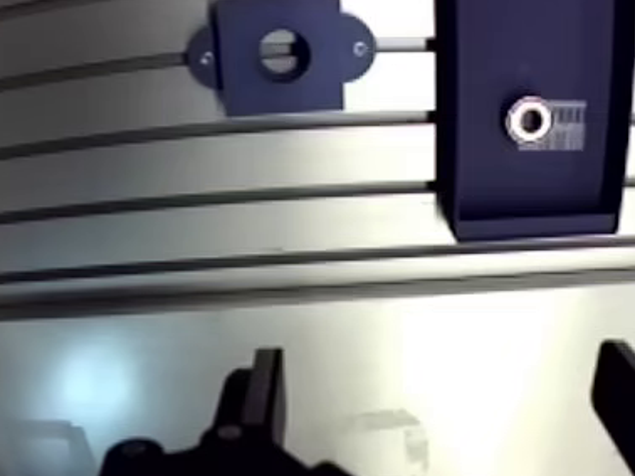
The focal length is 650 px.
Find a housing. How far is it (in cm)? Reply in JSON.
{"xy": [299, 86], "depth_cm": 38.3}
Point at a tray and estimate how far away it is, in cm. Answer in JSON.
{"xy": [530, 190], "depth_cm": 44.2}
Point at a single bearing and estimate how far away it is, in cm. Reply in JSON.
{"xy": [530, 121], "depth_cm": 41.6}
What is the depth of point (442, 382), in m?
0.516
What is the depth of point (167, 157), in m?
0.426
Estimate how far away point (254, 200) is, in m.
0.447
